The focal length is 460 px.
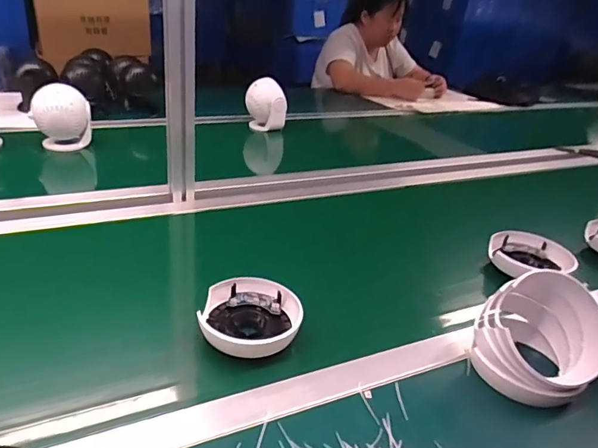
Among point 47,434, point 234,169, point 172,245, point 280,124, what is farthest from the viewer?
point 234,169

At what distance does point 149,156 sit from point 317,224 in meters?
0.660

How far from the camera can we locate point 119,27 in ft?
8.006

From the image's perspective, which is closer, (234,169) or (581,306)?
(581,306)

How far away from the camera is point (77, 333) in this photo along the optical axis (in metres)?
0.986

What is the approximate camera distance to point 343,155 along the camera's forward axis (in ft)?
7.270

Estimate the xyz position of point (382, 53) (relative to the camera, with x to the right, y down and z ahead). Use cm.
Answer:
(36.6, -74.9, 205.6)

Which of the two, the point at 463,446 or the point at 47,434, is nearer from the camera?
the point at 47,434

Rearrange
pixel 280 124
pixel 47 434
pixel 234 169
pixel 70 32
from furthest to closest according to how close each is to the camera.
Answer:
pixel 70 32 → pixel 234 169 → pixel 280 124 → pixel 47 434

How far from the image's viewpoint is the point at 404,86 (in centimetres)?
180.7

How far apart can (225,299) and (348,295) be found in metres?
0.396

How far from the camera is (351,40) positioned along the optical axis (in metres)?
1.952

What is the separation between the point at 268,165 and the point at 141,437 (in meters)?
0.977

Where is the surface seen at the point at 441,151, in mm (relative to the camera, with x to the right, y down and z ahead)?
(445, -228, 1483)

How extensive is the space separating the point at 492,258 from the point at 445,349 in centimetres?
24.1

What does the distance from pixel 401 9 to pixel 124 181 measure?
130.5 centimetres

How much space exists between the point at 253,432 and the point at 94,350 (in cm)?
70.0

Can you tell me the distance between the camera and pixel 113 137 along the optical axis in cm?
127.6

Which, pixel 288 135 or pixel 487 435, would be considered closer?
pixel 487 435

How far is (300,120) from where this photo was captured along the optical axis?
2.088m

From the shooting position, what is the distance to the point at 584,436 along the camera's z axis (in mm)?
476

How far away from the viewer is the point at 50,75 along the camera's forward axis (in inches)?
47.97

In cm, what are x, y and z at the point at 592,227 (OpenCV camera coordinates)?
(50.8, 0.7, 83.4)
